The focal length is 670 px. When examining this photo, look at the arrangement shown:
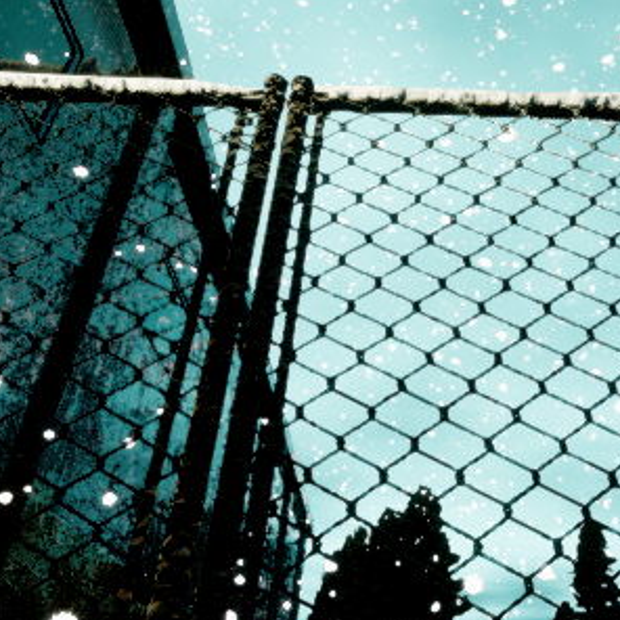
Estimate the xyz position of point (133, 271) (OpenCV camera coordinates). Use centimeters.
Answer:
(-420, -92, 1711)

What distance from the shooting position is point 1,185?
11600mm

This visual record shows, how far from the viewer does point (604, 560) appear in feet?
98.9

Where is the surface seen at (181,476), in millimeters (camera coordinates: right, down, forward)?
(-255, 345, 1423)

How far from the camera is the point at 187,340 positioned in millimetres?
1588

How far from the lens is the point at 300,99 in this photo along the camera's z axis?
202 cm

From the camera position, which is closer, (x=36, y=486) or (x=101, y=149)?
(x=36, y=486)

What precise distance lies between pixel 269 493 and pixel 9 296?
1166cm

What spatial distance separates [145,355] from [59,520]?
5172mm

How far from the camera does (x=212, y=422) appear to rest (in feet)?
4.84

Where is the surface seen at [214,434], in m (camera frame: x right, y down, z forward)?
(-0.19, 0.27, 1.48)

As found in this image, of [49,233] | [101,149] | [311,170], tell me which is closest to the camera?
[311,170]

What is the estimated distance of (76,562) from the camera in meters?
14.8

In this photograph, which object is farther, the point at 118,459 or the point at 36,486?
the point at 118,459

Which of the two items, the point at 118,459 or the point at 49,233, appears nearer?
the point at 49,233

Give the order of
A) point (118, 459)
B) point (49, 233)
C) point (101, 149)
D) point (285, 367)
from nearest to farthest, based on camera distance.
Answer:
point (285, 367)
point (49, 233)
point (101, 149)
point (118, 459)

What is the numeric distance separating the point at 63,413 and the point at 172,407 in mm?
12243

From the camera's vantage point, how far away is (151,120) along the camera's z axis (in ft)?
54.9

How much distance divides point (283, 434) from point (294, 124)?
3404 cm

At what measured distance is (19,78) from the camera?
2.18 m

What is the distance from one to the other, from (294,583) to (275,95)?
5076 centimetres

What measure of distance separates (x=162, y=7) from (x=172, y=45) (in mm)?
944

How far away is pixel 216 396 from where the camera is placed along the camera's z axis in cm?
152
